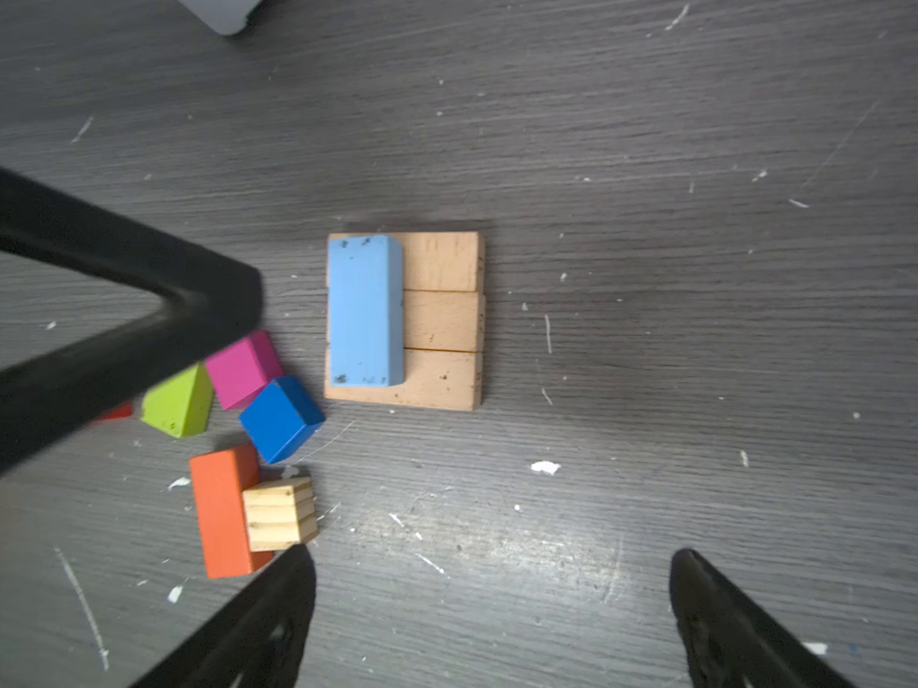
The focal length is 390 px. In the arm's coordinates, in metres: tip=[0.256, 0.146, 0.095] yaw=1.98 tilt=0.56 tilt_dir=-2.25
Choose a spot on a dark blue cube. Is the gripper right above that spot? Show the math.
Dark blue cube: pixel (280, 421)
Spot straight below the gripper: (544, 468)
Offset right in the picture ≈ -0.127 m
Offset up in the picture ≈ 0.018 m
Picture right, in the arm's axes = (cos(yaw), sin(yaw)) = (cos(1.98), sin(1.98)) = (-0.398, 0.917)
Picture up, in the arm's axes = (-sin(yaw), cos(yaw)) = (-0.917, -0.398)
Move = offset right * picture right + offset up * picture up = -0.127 * (-0.398, 0.917) + 0.018 * (-0.917, -0.398) = (0.034, -0.124) m
New position = tip + move = (0.256, 0.146) + (0.034, -0.124) = (0.290, 0.022) m
Length of the move = sqrt(0.034^2 + (-0.124)^2) = 0.129 m
Lined up (within 0.02 m)? 0.129 >= 0.02, so no
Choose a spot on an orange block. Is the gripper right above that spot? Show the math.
Orange block: pixel (226, 471)
Spot straight below the gripper: (544, 468)
Offset right in the picture ≈ -0.159 m
Offset up in the picture ≈ -0.007 m
Picture right, in the arm's axes = (cos(yaw), sin(yaw)) = (cos(1.98), sin(1.98)) = (-0.398, 0.917)
Picture up, in the arm's axes = (-sin(yaw), cos(yaw)) = (-0.917, -0.398)
Move = offset right * picture right + offset up * picture up = -0.159 * (-0.398, 0.917) + (-0.007) * (-0.917, -0.398) = (0.070, -0.143) m
New position = tip + move = (0.256, 0.146) + (0.070, -0.143) = (0.326, 0.003) m
Length of the move = sqrt(0.070^2 + (-0.143)^2) = 0.159 m
Lined up (within 0.02 m)? 0.159 >= 0.02, so no
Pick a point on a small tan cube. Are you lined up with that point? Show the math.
Small tan cube: pixel (280, 509)
Spot straight below the gripper: (544, 468)
Offset right in the picture ≈ -0.129 m
Offset up in the picture ≈ -0.024 m
Picture right, in the arm's axes = (cos(yaw), sin(yaw)) = (cos(1.98), sin(1.98)) = (-0.398, 0.917)
Picture up, in the arm's axes = (-sin(yaw), cos(yaw)) = (-0.917, -0.398)
Move = offset right * picture right + offset up * picture up = -0.129 * (-0.398, 0.917) + (-0.024) * (-0.917, -0.398) = (0.073, -0.109) m
New position = tip + move = (0.256, 0.146) + (0.073, -0.109) = (0.329, 0.037) m
Length of the move = sqrt(0.073^2 + (-0.109)^2) = 0.131 m
Lined up (within 0.02 m)? 0.131 >= 0.02, so no
